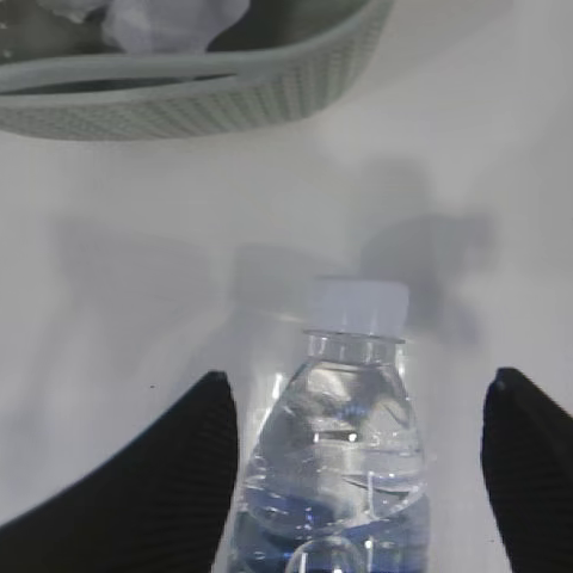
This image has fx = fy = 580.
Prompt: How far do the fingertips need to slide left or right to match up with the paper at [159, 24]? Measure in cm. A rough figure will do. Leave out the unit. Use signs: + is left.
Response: +6

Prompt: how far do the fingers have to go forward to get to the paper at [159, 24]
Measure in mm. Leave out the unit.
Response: 99

